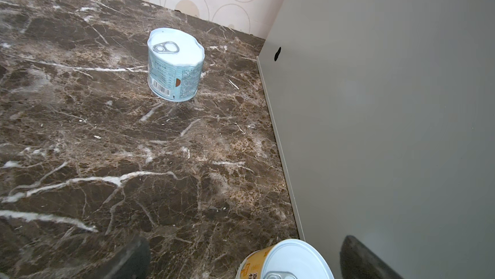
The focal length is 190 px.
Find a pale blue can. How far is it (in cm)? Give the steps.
Location: (176, 64)
Endpoints: (148, 60), (201, 71)
Size in the image = √((201 − 148)² + (71 − 60)²) = 54 px
True size ≈ 6.9 cm
Depth = focal length × true size ÷ size in the image = 190 × 6.9 ÷ 54 = 24.3 cm
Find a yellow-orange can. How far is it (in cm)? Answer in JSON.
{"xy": [286, 277], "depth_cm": 16.2}
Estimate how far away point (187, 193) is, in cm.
22.7
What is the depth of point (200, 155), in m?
0.258
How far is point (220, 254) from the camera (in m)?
0.206
